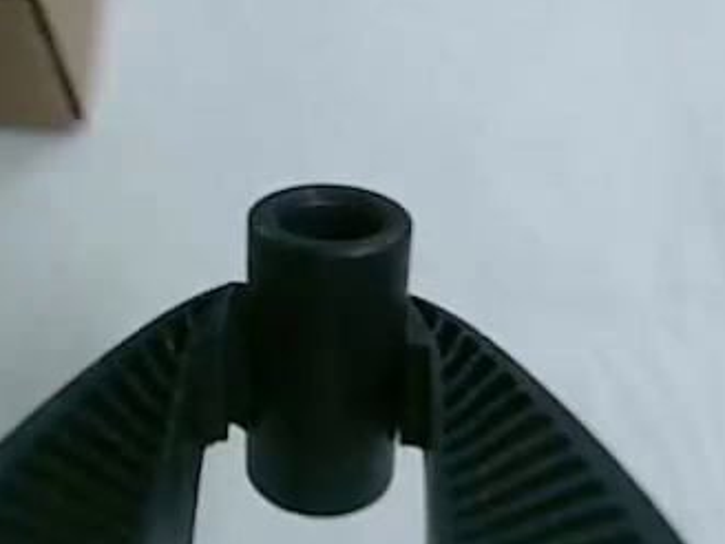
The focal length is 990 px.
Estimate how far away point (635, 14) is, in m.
0.279
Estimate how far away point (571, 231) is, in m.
0.244
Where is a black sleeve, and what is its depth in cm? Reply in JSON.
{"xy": [326, 304], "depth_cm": 12.1}
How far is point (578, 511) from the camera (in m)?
0.091
